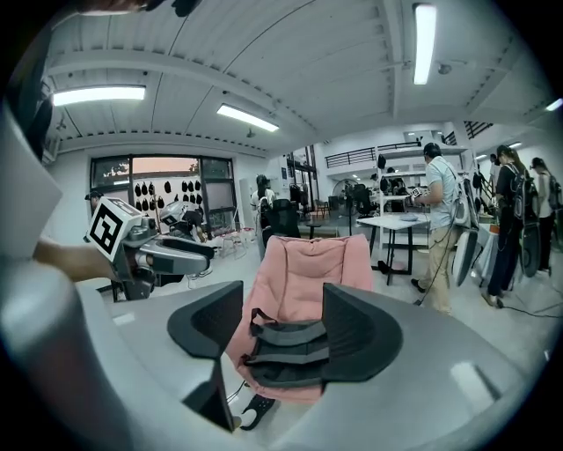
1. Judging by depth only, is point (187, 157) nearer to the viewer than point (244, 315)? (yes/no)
no
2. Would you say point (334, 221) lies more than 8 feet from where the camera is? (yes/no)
yes
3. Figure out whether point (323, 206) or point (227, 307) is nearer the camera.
point (227, 307)
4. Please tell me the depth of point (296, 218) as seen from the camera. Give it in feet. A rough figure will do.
7 feet
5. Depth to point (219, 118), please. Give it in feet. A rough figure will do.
7 feet
